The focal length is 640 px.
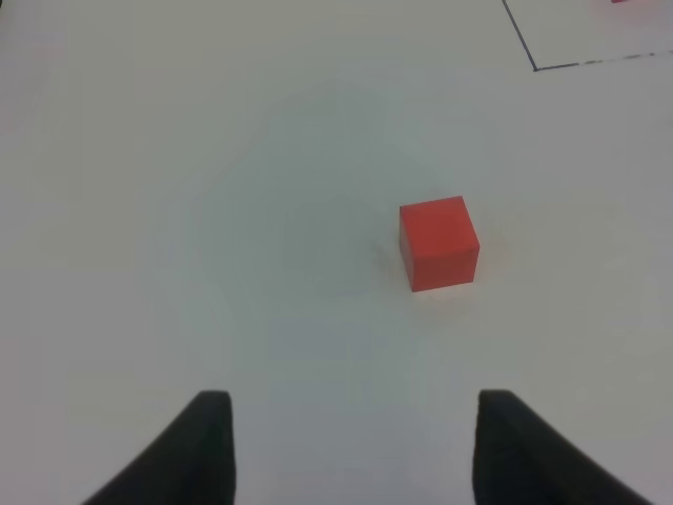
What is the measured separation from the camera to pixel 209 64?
52.8 centimetres

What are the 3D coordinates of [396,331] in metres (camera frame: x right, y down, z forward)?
(0.032, 0.045, 0.376)

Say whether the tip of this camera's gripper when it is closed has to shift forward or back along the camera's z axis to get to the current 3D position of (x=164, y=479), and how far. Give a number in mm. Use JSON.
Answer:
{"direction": "back", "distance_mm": 36}

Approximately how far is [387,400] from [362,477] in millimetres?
44

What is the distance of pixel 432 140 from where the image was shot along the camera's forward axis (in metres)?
0.468

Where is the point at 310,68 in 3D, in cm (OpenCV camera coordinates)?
(-2.6, -15.3, 52.1)

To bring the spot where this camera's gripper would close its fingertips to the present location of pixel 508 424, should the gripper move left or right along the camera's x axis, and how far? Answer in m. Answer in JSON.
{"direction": "right", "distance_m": 0.023}

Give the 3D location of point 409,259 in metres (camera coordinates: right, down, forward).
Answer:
(0.040, 0.002, 0.377)

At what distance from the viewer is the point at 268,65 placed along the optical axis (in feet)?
1.724

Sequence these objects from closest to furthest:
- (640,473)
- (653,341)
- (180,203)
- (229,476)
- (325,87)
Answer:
(229,476) → (640,473) → (653,341) → (180,203) → (325,87)

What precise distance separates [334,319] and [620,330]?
16.6 centimetres

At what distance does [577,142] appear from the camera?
18.13 inches

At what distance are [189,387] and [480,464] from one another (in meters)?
0.270

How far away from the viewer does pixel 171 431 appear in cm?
10.1

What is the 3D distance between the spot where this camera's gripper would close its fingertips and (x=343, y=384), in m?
0.238

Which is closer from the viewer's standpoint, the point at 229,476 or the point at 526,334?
the point at 229,476

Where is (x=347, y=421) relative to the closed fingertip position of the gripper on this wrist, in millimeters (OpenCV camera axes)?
(-1, 59, 222)

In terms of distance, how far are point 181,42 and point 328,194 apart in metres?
0.216

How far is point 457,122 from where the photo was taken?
478mm

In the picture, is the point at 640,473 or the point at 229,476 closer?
the point at 229,476

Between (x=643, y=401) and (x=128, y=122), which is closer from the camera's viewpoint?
(x=643, y=401)

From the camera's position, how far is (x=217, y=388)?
0.360 metres

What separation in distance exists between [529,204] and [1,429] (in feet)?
1.134

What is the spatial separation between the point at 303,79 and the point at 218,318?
224 mm

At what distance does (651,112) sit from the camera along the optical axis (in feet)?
1.563

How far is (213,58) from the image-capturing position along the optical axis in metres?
0.533

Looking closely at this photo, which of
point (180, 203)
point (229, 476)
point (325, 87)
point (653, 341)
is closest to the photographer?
point (229, 476)
